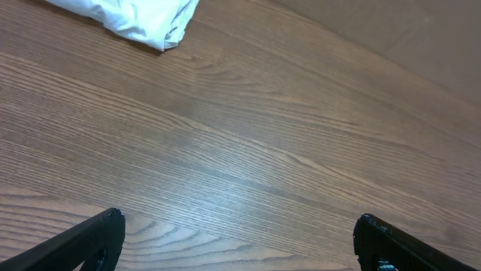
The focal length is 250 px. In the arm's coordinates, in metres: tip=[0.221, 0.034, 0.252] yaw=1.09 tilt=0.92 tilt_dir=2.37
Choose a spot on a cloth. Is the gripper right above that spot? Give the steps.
Cloth: at (149, 21)
Spot straight below the gripper: (169, 235)
Gap right in the image ~ -0.076 m
Gap up in the image ~ 0.311 m
Image right, in the arm's axes = (cos(yaw), sin(yaw)) = (cos(1.09), sin(1.09)) = (0.462, 0.887)
Image up, in the arm's axes = (-sin(yaw), cos(yaw)) = (-0.887, 0.462)
Move = gap right * image right + gap up * image up = -0.076 * (0.462, 0.887) + 0.311 * (-0.887, 0.462) = (-0.311, 0.076) m
New position = tip + move = (0.221, 0.034) + (-0.311, 0.076) = (-0.090, 0.110) m
Length of the move = sqrt((-0.311)**2 + 0.076**2) = 0.320 m
Lined up (within 0.02 m)? 0.320 >= 0.02, so no
